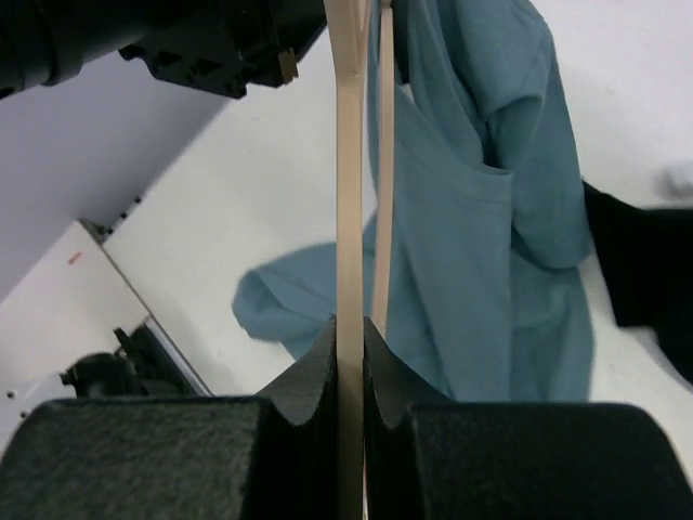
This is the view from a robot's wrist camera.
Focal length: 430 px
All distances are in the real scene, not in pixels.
spatial distance the point at [548, 293] to the point at [324, 392]: 36.3 centimetres.
the point at [179, 275] depth from viewpoint: 53.2 centimetres.
extra depth of the point at [548, 293] over the point at [56, 390]: 5.6 centimetres.
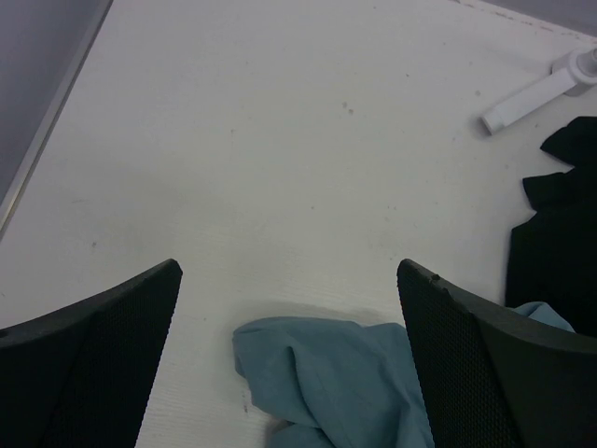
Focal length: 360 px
spatial distance the point at [553, 225] to the point at [483, 135]: 13.9 centimetres.
the point at [553, 225] depth from viewpoint: 39.8 centimetres.
extra depth of the point at [528, 112] over the point at [226, 248]: 8.2 centimetres.
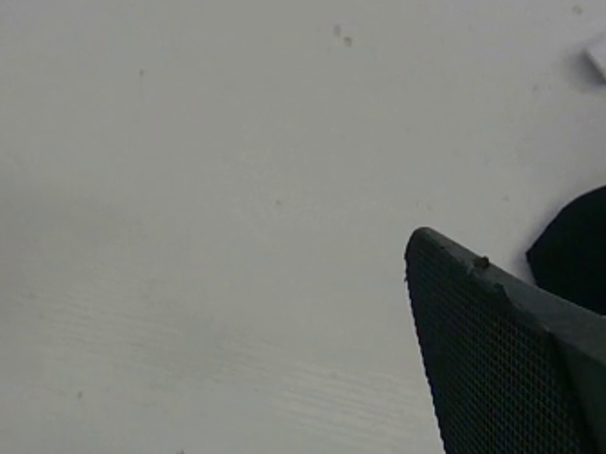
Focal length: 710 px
spatial distance the point at [531, 69] to the point at [228, 354]: 29.3 centimetres.
the point at [137, 217] depth from viewpoint: 41.4 centimetres.
extra depth of the point at [260, 350] over the point at [523, 404]: 30.0 centimetres.
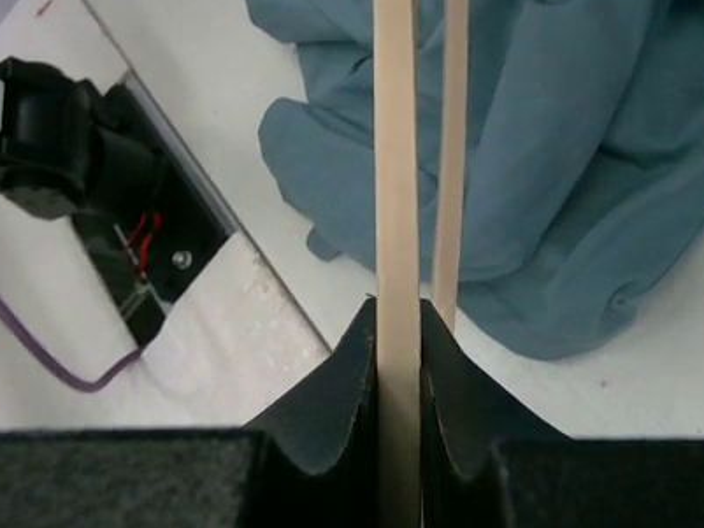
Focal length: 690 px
spatial distance the point at [689, 218] to the point at [569, 372]: 10.4 centimetres.
the point at [569, 372] depth from viewpoint: 37.1 centimetres.
